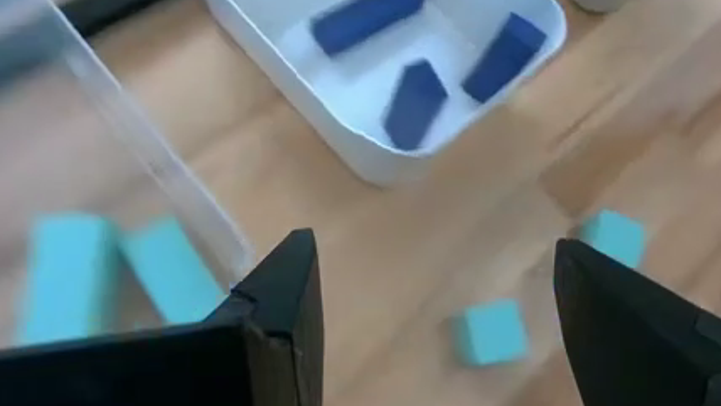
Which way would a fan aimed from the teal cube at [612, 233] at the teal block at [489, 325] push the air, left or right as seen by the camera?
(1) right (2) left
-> 2
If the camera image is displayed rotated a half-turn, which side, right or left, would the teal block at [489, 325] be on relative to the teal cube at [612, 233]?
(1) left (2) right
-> 2
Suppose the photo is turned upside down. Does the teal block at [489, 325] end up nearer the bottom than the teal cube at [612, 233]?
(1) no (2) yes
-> 1
